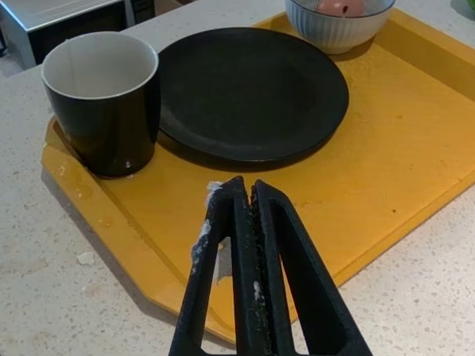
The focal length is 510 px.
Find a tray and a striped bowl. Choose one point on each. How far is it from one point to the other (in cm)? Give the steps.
Tray: at (439, 121), depth: about 50.1 cm
Striped bowl: at (335, 32), depth: about 52.6 cm
Gap in the image plane: about 13.7 cm
Depth gap = 52.6 - 50.1 = 2.5 cm
Straight-line distance = sqrt(gap in the image plane^2 + depth gap^2) = sqrt(13.7^2 + 2.5^2) = 13.9 cm
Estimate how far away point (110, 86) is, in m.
0.439
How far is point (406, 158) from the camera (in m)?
0.468
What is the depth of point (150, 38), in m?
0.582
